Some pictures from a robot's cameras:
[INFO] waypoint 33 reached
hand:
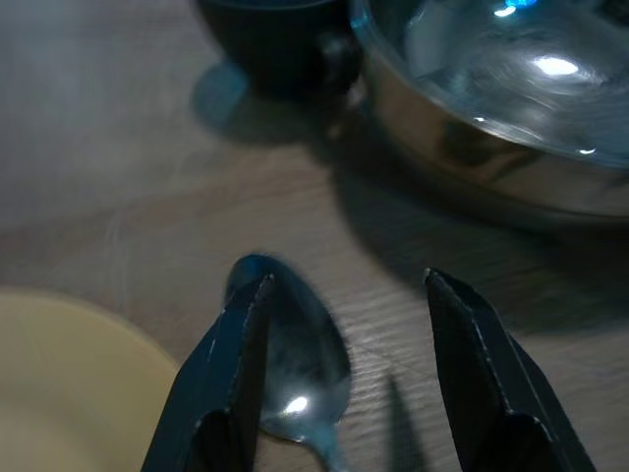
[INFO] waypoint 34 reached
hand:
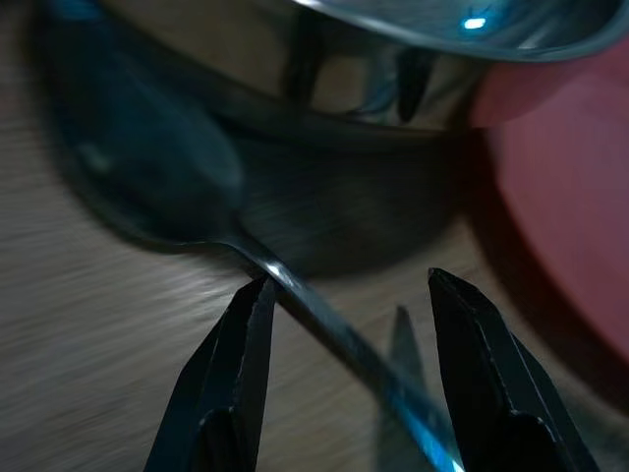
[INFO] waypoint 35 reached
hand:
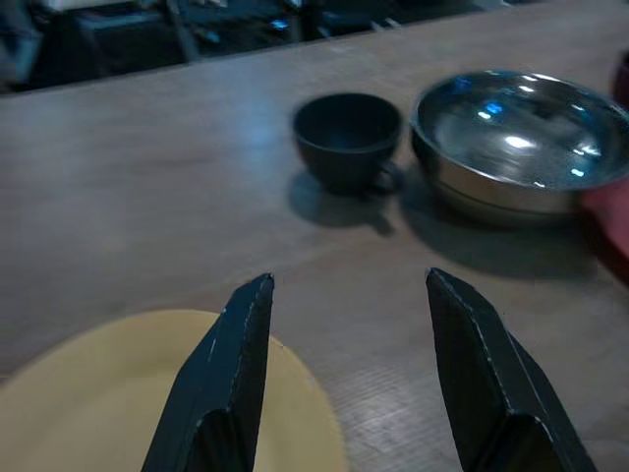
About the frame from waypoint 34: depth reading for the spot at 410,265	12.5 centimetres
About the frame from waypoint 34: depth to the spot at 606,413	11.8 centimetres
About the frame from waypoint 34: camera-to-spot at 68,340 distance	9.1 centimetres
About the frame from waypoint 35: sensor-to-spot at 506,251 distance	29.9 centimetres
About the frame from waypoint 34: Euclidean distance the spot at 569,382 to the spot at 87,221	14.1 centimetres
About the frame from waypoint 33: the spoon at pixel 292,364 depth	12.8 centimetres
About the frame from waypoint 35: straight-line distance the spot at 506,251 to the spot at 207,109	36.1 centimetres
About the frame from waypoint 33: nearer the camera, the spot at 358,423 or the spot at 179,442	the spot at 179,442
